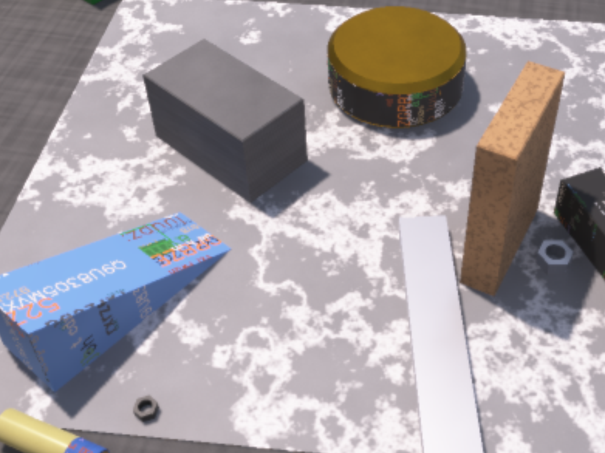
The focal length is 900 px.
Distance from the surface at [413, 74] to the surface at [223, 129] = 11.9 cm
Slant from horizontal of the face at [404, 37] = 0°
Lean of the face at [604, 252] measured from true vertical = 0°
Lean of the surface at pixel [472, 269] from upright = 0°
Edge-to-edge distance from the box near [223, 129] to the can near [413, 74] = 4.2 cm
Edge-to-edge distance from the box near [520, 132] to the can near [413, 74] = 7.0 cm
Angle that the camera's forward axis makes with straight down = 41°
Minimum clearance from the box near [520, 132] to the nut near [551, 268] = 1.1 cm
